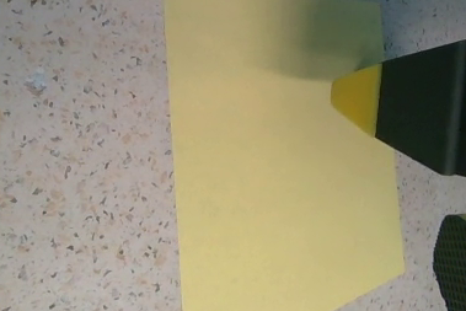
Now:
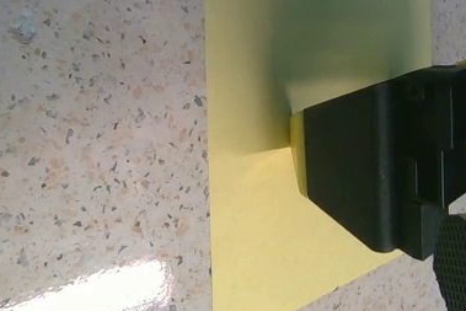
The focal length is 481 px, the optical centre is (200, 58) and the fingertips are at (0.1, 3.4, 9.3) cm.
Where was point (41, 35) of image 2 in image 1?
[50, 88]
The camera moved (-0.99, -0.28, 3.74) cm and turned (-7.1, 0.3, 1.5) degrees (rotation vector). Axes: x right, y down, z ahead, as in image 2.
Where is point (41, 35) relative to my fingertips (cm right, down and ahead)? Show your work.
Match in image 1: (50, 88)
Lens distortion: small
Without the rotation = (50, 88) rotated by (7.1, -0.3, -1.5) degrees = (47, 32)
Disparity in x = 47 − 41 = 6 px, too small to triangulate
Estimated depth ≈ 15.1 cm
Right of the camera = (x − centre x) × depth / focal length = (41 − 200) × 15.1 / 481 = -5.0 cm
Down from the camera = (y − centre y) × depth / focal length = (35 − 58) × 15.1 / 481 = -0.7 cm
Offset = (right, down, depth) − fingertips = (-5.0, -0.7, 15.1) − (0.1, 3.4, 9.3) = (-5.1, -4.1, 5.8) cm
Between the fingers? no
